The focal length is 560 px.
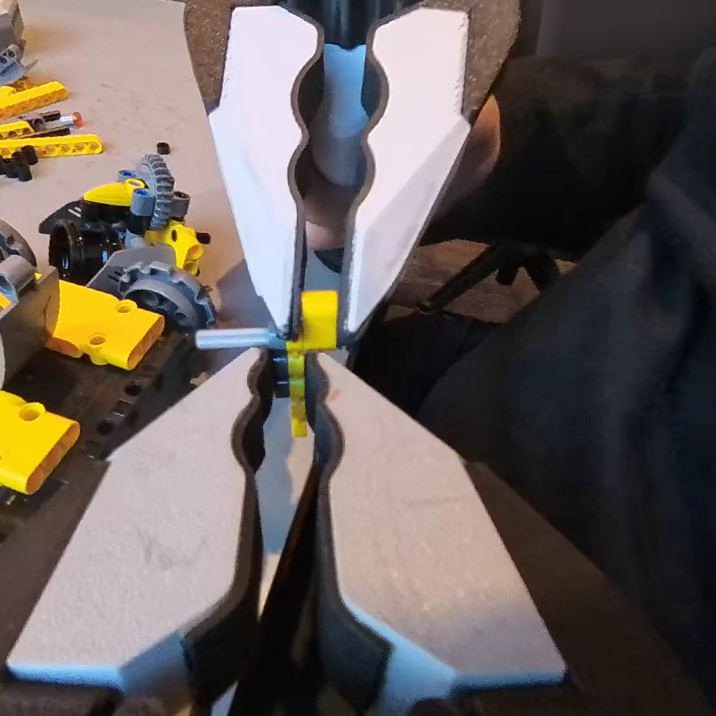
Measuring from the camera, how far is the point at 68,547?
72 mm

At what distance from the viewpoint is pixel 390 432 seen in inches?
4.02

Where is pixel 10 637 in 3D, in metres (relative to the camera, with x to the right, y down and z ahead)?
(-0.042, 0.033, 0.060)

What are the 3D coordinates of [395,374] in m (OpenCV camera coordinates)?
(0.016, 0.010, 0.282)

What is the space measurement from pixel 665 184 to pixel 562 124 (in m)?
0.107

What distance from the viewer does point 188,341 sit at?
0.189m

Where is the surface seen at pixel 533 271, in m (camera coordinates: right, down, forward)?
(0.337, -0.163, 1.193)

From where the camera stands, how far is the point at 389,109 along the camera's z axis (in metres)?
0.148

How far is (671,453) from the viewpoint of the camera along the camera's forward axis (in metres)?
0.161

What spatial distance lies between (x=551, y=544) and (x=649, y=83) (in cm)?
28.7

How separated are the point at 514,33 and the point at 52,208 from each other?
230mm

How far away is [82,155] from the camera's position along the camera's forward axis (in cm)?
31.9

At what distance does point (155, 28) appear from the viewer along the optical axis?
469 mm

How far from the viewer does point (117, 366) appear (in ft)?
0.558

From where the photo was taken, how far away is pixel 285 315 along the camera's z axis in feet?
0.419
